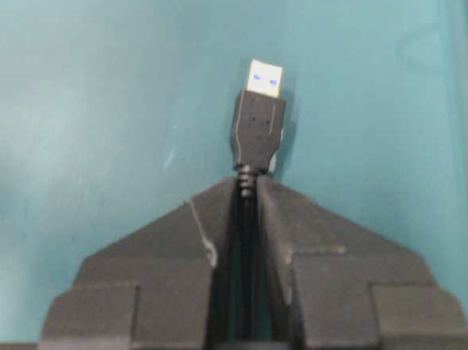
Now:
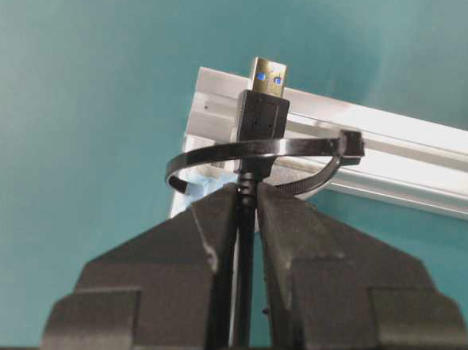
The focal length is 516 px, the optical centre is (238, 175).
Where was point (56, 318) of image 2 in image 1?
on the gripper
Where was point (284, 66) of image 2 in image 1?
moved
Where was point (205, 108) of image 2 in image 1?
out of view
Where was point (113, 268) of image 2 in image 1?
on the gripper
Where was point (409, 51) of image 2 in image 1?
out of view
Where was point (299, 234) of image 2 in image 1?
on the gripper
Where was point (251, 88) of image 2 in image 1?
moved
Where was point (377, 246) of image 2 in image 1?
on the gripper
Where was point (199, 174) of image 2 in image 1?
out of view
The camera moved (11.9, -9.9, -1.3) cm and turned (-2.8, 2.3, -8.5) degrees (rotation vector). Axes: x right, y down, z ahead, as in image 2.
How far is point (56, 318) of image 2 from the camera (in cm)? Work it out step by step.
In image 1: it moves with the camera, so can't triangulate
Depth: about 7.4 cm
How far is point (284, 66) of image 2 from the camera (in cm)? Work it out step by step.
In image 1: it moved, so can't triangulate
Depth: about 15.3 cm
